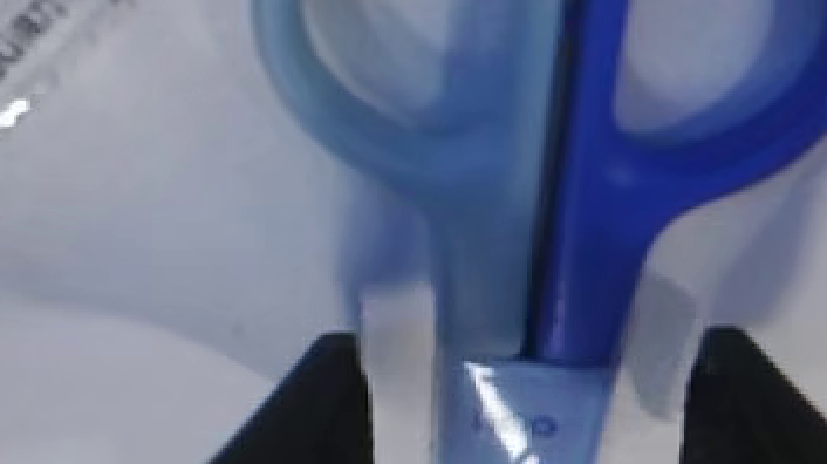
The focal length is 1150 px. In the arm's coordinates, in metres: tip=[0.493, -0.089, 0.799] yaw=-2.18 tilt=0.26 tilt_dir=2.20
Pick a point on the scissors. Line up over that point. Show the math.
Scissors: at (542, 261)
Going straight down, the gripper lands at: (519, 367)
Offset right in the image ≈ 0.002 m
Offset up in the image ≈ 0.016 m
Image right, in the arm's axes = (cos(yaw), sin(yaw)) = (cos(-2.18), sin(-2.18)) = (-0.572, -0.820)
Image up, in the arm's axes = (-sin(yaw), cos(yaw)) = (0.820, -0.572)
Move = offset right × image right + offset up × image up = 0.002 × (-0.572, -0.820) + 0.016 × (0.820, -0.572) = (0.012, -0.011) m
Target = tip + move = (0.493, -0.089) + (0.012, -0.011) = (0.505, -0.100) m
Length of the move = √(0.012² + (-0.011)²) = 0.016 m
Lined up to begin with (within 0.02 m)? 0.016 < 0.02, so yes
